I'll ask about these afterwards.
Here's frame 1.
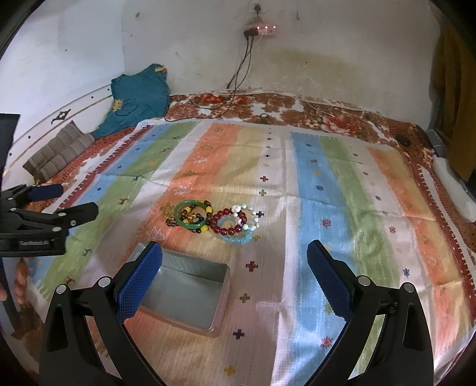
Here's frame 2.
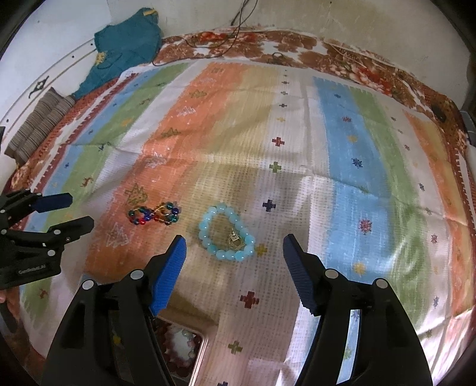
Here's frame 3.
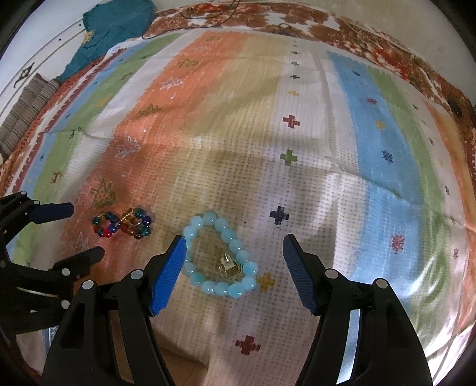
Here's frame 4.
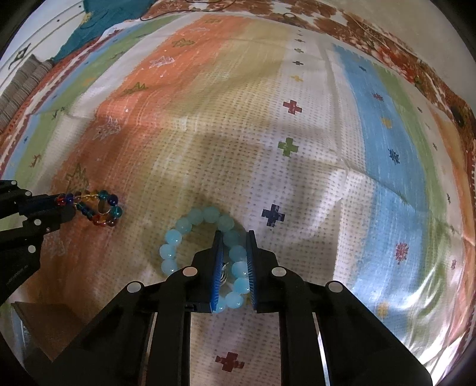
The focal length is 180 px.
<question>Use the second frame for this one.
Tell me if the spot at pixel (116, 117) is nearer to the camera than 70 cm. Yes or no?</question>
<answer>yes</answer>
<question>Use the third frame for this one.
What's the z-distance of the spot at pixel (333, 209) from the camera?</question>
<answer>14.7 cm</answer>
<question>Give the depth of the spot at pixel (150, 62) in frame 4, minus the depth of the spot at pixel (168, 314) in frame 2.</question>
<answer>6.7 cm</answer>
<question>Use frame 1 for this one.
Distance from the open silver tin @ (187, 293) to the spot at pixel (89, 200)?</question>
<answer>38.9 cm</answer>
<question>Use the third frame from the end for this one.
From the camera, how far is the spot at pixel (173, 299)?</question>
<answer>17.3 cm</answer>
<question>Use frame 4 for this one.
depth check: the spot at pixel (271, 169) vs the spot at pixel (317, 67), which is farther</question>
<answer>the spot at pixel (317, 67)</answer>
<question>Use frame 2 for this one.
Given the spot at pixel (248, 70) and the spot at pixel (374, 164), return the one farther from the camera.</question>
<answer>the spot at pixel (248, 70)</answer>
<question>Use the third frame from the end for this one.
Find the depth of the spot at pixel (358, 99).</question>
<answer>36.6 cm</answer>
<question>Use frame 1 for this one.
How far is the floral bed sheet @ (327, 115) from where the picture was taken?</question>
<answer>74.1 cm</answer>
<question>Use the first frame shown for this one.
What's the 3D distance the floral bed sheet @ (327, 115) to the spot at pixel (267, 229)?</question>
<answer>70.7 cm</answer>
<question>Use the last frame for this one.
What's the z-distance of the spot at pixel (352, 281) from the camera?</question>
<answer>10.8 cm</answer>
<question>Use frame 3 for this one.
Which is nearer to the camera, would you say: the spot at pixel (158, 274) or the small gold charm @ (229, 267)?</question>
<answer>the spot at pixel (158, 274)</answer>
